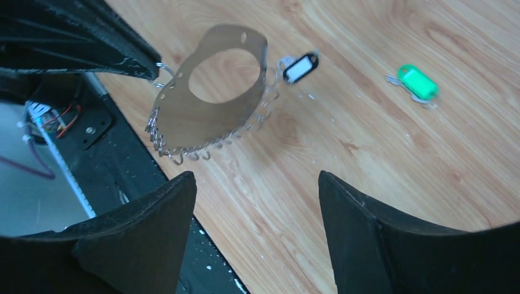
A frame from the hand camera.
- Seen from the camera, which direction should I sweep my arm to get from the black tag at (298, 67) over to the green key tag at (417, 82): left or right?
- Right
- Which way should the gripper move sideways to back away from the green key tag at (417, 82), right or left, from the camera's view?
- Left
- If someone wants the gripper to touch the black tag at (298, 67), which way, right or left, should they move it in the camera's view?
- Right
